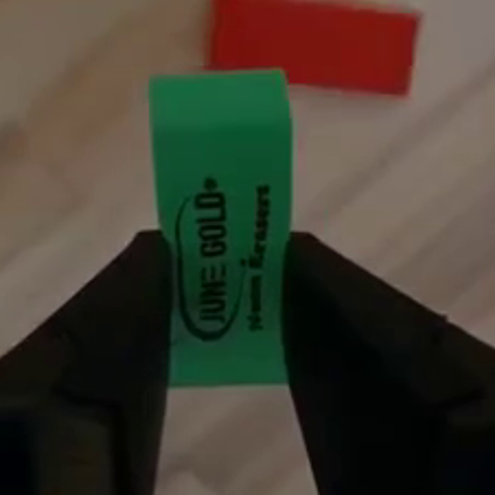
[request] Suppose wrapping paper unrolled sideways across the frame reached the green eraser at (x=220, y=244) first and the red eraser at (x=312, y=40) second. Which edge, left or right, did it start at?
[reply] left
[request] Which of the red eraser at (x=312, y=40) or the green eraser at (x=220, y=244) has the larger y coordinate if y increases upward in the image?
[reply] the red eraser
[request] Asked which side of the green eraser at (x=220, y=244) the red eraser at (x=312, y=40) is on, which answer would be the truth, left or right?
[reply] right
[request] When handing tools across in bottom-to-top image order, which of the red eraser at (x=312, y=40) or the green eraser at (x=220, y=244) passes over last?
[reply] the red eraser
